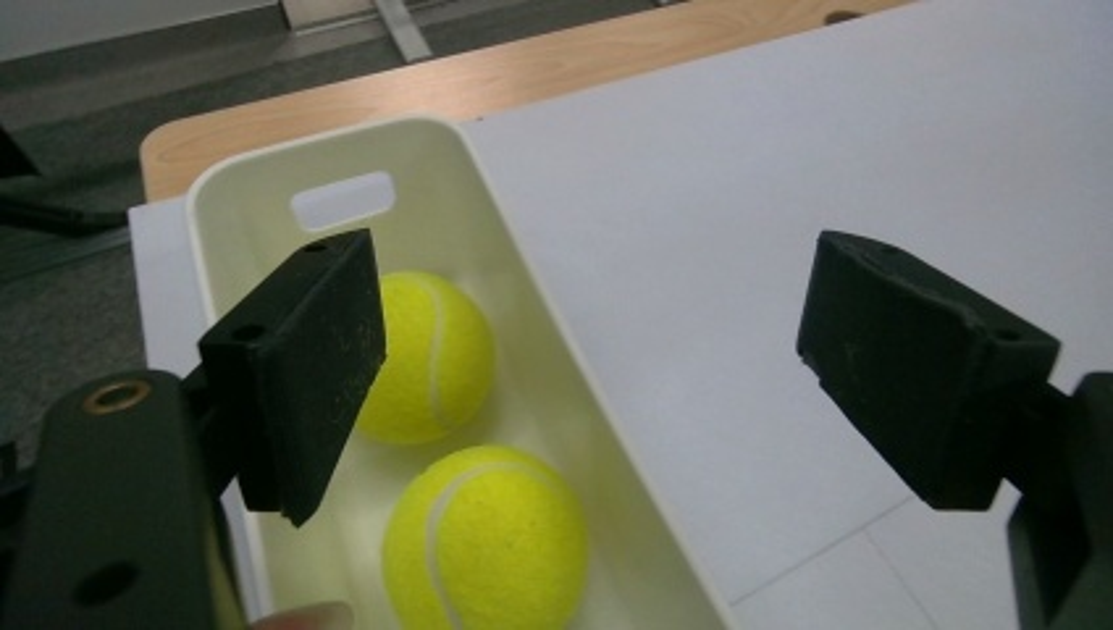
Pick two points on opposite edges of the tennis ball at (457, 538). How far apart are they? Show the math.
True span ≈ 6.4 cm
Opposite edges: (384, 538), (586, 538)
Span in pixels = 586 - 384 = 202 px
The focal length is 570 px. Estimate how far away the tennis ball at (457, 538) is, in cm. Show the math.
Depth = focal length * true span / span in pixels = 570 * 6.4 / 202 = 18.1 cm
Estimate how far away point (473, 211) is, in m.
0.224
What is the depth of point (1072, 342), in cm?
28.9
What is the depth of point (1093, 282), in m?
0.311
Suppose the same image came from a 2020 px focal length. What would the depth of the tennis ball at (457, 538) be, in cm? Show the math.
Depth = focal length * true span / span in pixels = 2020 * 6.4 / 202 = 64.0 cm
